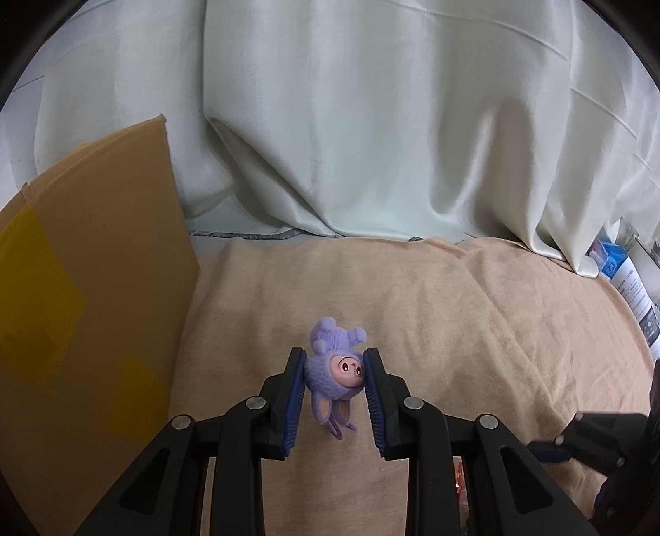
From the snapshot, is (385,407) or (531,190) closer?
(385,407)

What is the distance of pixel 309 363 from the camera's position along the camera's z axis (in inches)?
4.34

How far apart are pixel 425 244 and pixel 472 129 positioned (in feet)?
0.501

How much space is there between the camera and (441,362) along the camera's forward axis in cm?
18.8

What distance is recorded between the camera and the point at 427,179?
28.8 cm

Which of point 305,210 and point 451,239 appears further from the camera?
point 451,239

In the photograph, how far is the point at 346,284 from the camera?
242 mm

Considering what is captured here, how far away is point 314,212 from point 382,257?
0.092m

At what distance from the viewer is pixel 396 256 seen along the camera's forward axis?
0.275 meters

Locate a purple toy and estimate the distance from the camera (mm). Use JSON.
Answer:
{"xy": [334, 371], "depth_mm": 104}

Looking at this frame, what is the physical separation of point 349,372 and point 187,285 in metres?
0.173

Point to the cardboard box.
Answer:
(95, 297)

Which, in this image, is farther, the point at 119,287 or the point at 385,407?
the point at 119,287

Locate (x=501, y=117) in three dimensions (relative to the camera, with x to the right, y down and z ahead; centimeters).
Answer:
(17.8, -18.1, 18.0)

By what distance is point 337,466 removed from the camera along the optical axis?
0.433 feet

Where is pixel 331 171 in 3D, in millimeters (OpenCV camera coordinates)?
(-2, -119, 243)

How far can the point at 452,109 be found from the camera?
212 mm

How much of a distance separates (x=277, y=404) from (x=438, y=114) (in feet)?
1.008

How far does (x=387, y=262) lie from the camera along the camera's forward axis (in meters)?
0.268
